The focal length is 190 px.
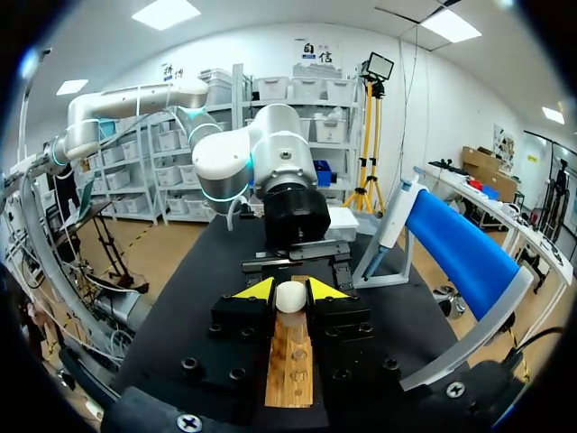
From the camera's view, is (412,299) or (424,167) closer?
(412,299)

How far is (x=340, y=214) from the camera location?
63.8 cm

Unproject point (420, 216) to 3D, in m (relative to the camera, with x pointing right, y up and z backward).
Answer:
(0.202, -0.009, -0.252)

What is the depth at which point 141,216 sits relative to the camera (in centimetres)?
212.8

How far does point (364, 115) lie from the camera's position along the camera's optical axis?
155.4cm

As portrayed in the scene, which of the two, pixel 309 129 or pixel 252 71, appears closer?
pixel 309 129

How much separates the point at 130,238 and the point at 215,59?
8.497ft

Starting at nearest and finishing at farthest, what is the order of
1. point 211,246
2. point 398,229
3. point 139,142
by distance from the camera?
point 398,229
point 211,246
point 139,142

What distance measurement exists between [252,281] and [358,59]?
2637 millimetres

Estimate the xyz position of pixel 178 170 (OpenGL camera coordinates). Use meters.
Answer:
(-1.364, 0.482, -1.960)

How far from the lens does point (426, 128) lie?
79.61 inches

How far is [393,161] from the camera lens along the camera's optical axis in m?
2.247

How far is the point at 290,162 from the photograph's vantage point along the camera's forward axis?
24.9cm

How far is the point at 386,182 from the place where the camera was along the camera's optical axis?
7.805ft

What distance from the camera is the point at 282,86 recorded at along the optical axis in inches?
58.24

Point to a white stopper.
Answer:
(288, 296)

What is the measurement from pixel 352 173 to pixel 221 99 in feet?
5.511

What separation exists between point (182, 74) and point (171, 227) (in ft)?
6.973
